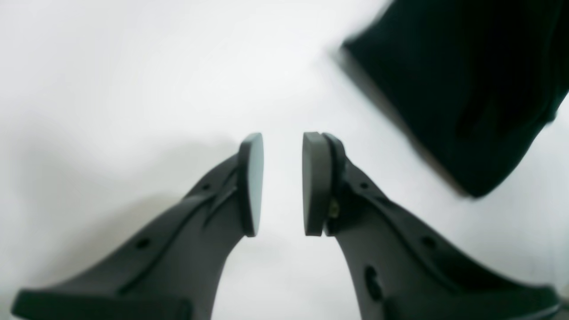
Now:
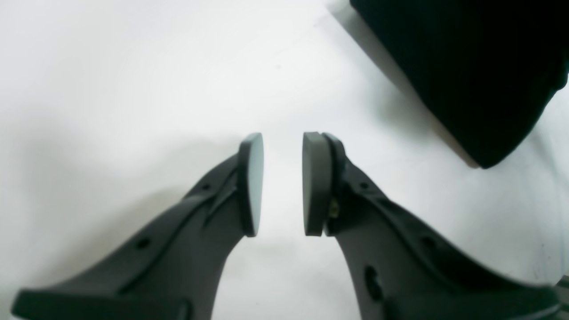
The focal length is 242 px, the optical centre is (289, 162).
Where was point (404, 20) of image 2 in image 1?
[396, 61]
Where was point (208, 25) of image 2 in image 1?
[216, 64]
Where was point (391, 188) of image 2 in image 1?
hidden
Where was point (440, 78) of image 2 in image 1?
[430, 113]
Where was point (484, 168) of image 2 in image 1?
[474, 197]
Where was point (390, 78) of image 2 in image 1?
[384, 114]
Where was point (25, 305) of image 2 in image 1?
on the gripper
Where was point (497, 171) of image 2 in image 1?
[486, 201]
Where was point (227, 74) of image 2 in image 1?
[232, 110]
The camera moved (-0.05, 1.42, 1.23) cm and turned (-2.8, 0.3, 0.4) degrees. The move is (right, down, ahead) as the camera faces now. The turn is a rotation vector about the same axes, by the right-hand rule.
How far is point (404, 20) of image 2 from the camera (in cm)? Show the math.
Match in image 1: (396, 61)
Lens distortion: small
With the camera's turn undone = (396, 61) rotated by (2.8, -0.3, -0.4) degrees = (396, 46)
Parallax in y = 46 - 20 = 26 px
Pixels from centre = 46 - 162 = -116 px
Depth = (focal length * move down - pixels from centre * move ahead) / parallax = (242 * 1.42 - (-116) * 1.23) / 26 = (343.64 - (-142.68)) / 26 = 486.32 / 26 = 18.7 cm
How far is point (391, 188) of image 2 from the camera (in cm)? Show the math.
Match in image 1: hidden, so can't triangulate
Depth by eye: about 17.5 cm
